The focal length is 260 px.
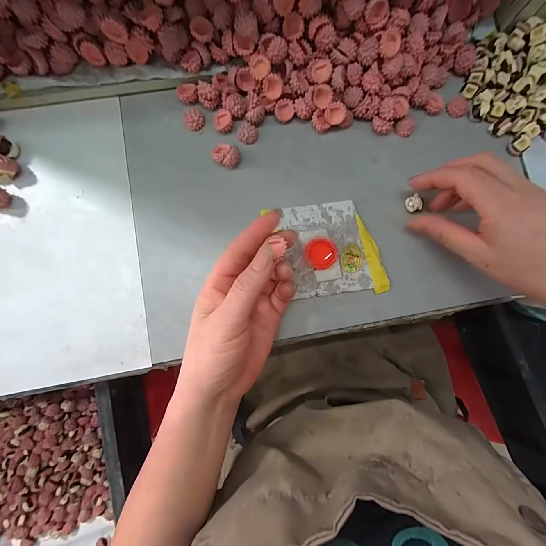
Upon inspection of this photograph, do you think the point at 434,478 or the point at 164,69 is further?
the point at 164,69

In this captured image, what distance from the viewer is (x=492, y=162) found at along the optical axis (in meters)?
0.206

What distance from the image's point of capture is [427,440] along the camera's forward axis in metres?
0.204

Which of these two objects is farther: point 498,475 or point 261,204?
point 261,204

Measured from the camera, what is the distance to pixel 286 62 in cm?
25.0

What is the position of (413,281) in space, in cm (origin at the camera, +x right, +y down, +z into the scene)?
(13.9, 0.8, 26.1)

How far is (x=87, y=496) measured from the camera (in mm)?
490

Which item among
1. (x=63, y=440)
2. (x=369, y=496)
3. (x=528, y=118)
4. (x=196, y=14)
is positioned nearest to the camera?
(x=369, y=496)

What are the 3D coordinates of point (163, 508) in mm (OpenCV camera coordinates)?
(-87, 188, 211)

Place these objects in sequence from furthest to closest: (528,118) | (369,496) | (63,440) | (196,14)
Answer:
(63,440) → (528,118) → (196,14) → (369,496)

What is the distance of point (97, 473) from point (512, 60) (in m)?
0.832

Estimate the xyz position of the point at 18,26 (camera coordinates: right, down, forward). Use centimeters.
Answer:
(-22.9, -22.2, 23.7)

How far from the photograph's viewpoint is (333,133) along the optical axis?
27.1cm

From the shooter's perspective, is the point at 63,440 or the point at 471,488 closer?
the point at 471,488

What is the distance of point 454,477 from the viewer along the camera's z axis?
17.2 centimetres

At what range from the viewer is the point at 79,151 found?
0.842 feet

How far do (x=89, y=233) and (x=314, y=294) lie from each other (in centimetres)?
22.0

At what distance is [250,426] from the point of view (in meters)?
0.346

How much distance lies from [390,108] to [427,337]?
29.7 cm

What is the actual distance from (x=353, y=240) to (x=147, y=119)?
23.8 cm

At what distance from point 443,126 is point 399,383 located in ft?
0.998

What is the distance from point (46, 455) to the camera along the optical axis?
461 mm

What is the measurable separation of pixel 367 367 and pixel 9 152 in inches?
17.56
